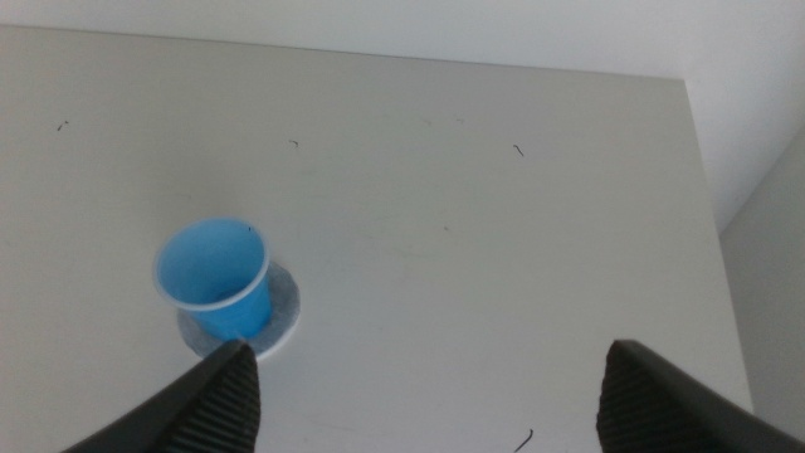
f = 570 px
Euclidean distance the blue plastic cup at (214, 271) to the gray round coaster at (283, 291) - 58mm.
